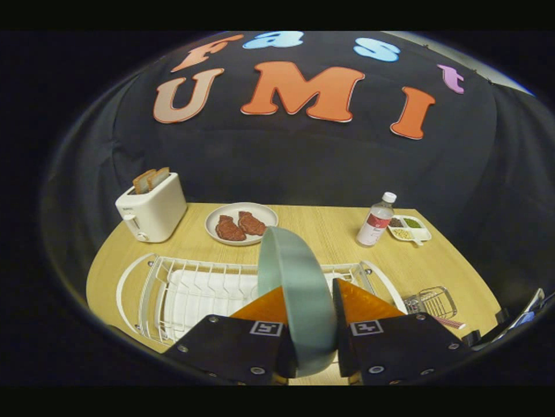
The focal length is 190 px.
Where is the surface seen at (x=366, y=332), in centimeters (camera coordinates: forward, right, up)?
(5.9, 3.6, -6.3)

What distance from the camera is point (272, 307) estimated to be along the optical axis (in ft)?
0.328

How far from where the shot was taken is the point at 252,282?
1.156 feet

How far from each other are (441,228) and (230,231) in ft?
3.256

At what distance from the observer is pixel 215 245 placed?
1.490 feet

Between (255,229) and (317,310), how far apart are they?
41.3 centimetres

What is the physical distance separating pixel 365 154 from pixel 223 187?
0.489 meters

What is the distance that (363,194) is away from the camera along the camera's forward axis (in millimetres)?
627

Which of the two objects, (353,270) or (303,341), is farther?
(353,270)

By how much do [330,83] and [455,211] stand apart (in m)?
0.877

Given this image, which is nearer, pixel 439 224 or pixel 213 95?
pixel 213 95

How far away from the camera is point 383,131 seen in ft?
1.597

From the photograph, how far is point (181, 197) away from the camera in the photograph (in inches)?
21.19

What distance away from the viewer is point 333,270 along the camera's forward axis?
365mm

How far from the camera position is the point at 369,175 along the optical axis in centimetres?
58.3

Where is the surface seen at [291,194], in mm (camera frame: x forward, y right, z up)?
(642, 45, 55)

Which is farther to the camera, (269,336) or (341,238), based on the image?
(341,238)
